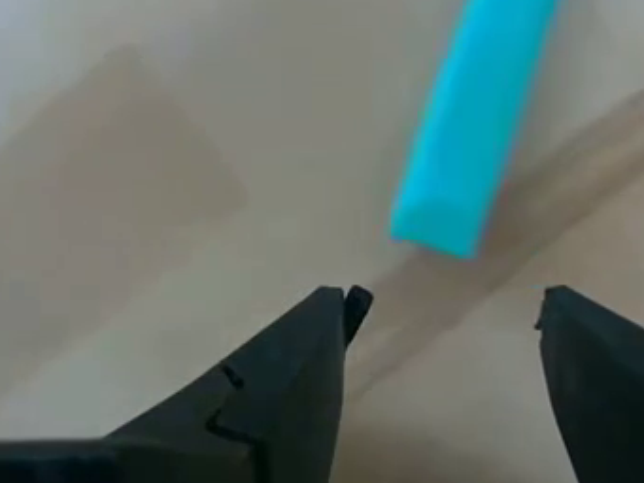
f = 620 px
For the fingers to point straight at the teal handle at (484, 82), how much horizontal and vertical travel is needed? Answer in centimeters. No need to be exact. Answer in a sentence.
Move 1 cm right and 4 cm up.

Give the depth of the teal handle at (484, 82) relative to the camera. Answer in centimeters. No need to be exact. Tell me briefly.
12 cm, roughly.

